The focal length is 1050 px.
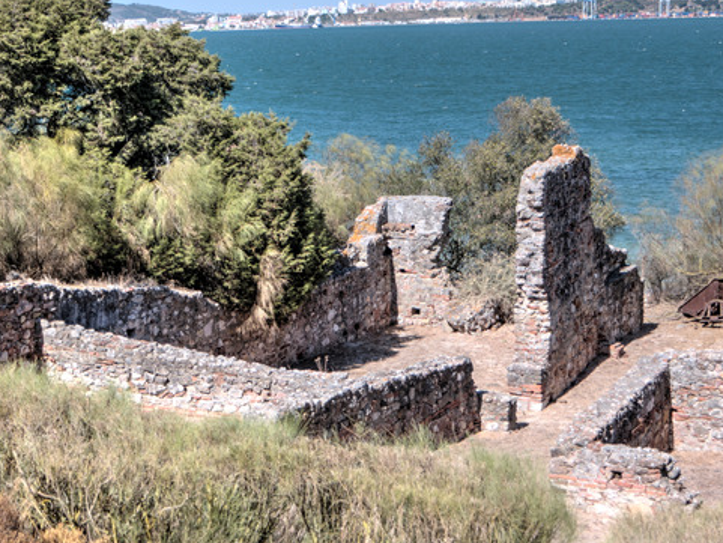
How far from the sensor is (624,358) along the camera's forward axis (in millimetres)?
18309

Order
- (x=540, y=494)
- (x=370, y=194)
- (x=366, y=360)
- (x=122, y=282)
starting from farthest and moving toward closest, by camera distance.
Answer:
(x=370, y=194) > (x=366, y=360) > (x=122, y=282) > (x=540, y=494)

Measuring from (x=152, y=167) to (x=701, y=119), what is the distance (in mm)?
57629

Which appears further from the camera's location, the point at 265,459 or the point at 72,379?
the point at 72,379

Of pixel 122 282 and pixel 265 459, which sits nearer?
pixel 265 459

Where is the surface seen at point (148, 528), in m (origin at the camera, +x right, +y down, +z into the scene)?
(-1.30, 1.57, 6.54)

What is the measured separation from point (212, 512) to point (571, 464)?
434 centimetres

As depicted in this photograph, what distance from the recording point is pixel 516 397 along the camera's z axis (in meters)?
14.8

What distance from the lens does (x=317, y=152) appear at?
49.7 metres

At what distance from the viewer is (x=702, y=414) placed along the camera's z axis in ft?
44.6

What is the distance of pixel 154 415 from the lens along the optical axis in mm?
9718

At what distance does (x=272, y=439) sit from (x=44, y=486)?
188 cm

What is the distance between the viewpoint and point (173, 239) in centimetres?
1652

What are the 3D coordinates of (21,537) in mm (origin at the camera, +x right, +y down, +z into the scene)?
(-1943, 1525, 6165)

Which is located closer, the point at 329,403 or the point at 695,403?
the point at 329,403

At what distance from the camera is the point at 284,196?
56.4ft

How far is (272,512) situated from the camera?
271 inches

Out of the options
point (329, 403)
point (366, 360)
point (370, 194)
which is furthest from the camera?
point (370, 194)

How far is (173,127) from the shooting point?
60.5 feet

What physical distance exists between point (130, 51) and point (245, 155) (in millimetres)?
3649

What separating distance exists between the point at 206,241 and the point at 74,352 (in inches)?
158

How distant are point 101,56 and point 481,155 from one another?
9771mm

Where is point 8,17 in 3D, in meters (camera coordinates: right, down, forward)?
(-6.33, -4.56, 19.34)
